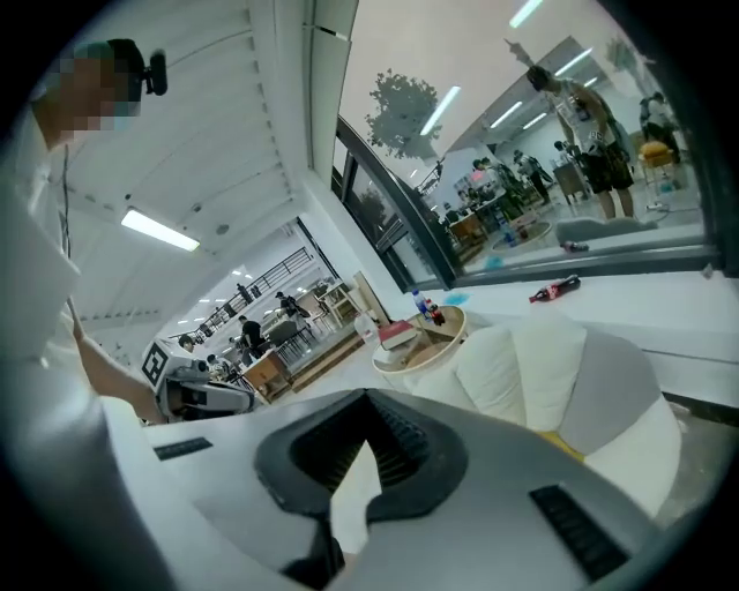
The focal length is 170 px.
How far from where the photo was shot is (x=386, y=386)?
4.383 feet

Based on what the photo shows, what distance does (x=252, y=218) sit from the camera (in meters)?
2.188

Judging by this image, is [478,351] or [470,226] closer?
[478,351]

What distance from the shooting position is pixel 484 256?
1005mm

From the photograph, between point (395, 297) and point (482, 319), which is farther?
point (395, 297)

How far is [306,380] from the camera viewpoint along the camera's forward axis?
225.2 cm

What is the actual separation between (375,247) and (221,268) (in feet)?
8.360

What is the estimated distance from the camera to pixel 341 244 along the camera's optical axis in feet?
7.303

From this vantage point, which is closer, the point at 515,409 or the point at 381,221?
the point at 515,409

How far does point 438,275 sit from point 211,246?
3.001 metres

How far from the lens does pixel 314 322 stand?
3.806m

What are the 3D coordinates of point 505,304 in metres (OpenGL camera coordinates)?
(0.588, -0.024, -0.655)

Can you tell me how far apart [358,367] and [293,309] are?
2.340 meters

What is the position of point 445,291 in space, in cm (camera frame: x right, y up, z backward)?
(57.8, 5.5, -129.1)

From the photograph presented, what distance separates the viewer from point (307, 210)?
2546 millimetres

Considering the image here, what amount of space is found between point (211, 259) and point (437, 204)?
10.395ft

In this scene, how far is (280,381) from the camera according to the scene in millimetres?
2247

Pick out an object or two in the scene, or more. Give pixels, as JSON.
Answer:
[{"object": "seat", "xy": [554, 371]}]
